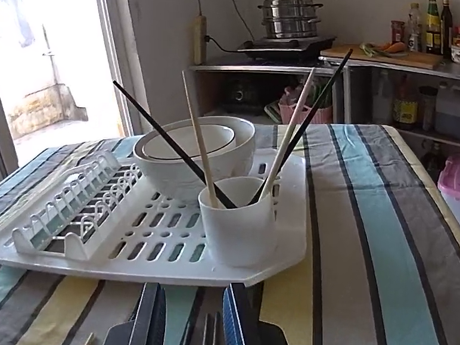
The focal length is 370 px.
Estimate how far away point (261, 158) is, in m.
0.538
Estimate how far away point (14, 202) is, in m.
0.577
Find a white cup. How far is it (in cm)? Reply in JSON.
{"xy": [241, 236], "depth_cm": 31.8}
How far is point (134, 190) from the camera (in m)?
0.502
